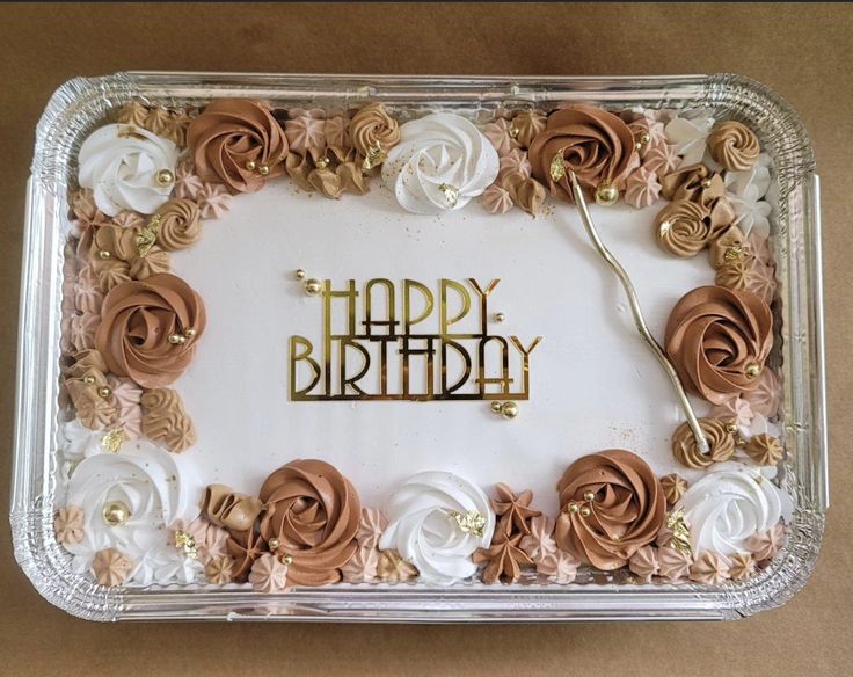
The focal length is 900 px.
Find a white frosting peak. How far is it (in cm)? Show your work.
Pixel: (439, 164)
Endpoints: (383, 180), (494, 148)
Size in the image = sqrt((494 - 383)^2 + (180 - 148)^2) = 116 px
True size: about 4.7 cm
Depth = focal length * true size / size in the image = 900 * 4.7 / 116 = 36.5 cm
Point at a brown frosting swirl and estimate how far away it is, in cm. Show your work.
Pixel: (311, 519)
Endpoints: (298, 460), (325, 583)
Size in the image = sqrt((325 - 298)^2 + (583 - 460)^2) = 126 px
True size: about 4.9 cm
Depth = focal length * true size / size in the image = 900 * 4.9 / 126 = 35.0 cm
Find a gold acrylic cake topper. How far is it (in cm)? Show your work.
Pixel: (408, 347)
Endpoints: (290, 344), (533, 347)
Size in the image = sqrt((533 - 290)^2 + (347 - 344)^2) = 243 px
True size: about 9.8 cm
Depth = focal length * true size / size in the image = 900 * 9.8 / 243 = 36.3 cm
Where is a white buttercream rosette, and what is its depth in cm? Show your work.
Pixel: (145, 506)
Endpoints: (112, 453), (165, 582)
Size in the image = sqrt((165 - 112)^2 + (582 - 453)^2) = 139 px
True size: about 5.5 cm
Depth = focal length * true size / size in the image = 900 * 5.5 / 139 = 35.6 cm
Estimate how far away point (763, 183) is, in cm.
36.8
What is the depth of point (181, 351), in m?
0.355
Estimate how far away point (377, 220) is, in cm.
36.8
